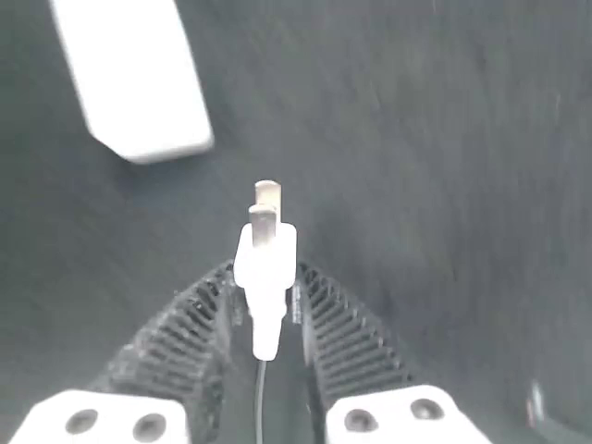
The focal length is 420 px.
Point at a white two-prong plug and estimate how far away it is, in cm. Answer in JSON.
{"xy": [265, 264], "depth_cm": 11.4}
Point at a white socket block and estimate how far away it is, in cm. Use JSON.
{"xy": [130, 75], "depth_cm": 13.8}
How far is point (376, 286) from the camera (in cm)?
16.3
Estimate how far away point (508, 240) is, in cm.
16.7
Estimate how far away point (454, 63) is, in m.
0.152
